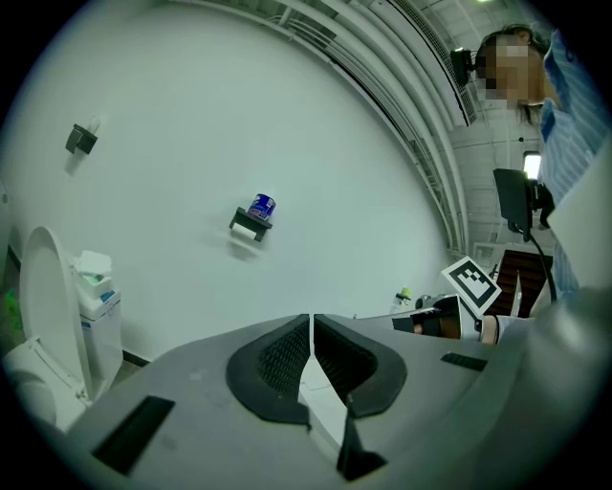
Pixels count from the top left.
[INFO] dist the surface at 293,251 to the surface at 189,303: 60.4 cm.
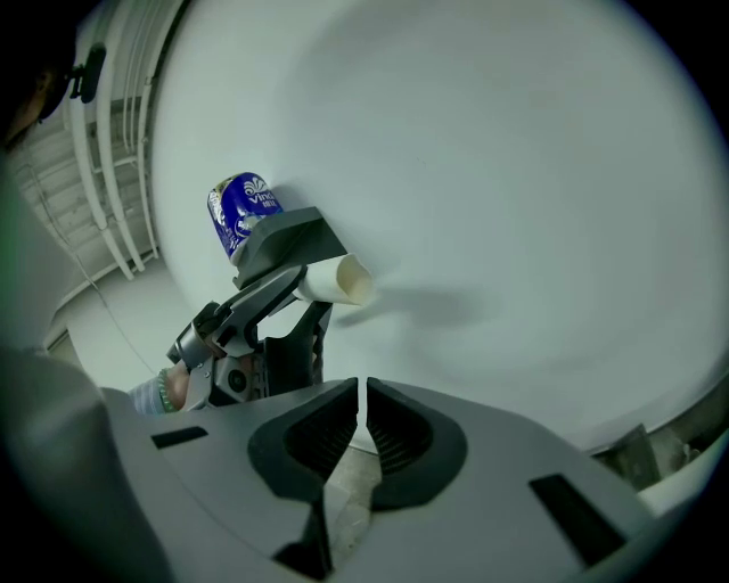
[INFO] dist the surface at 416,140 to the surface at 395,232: 10.0 cm.
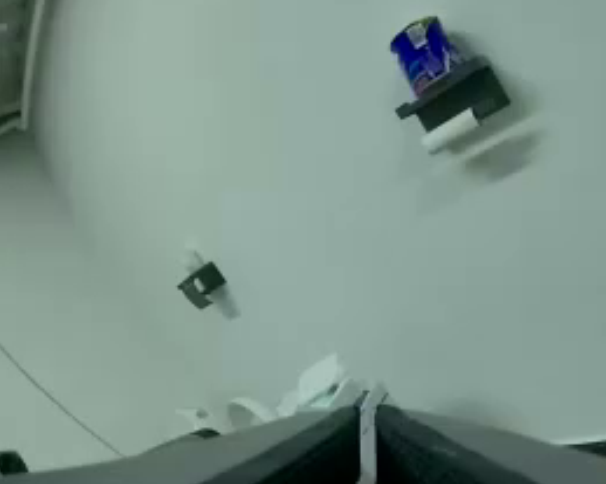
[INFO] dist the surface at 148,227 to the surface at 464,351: 136.9 cm.
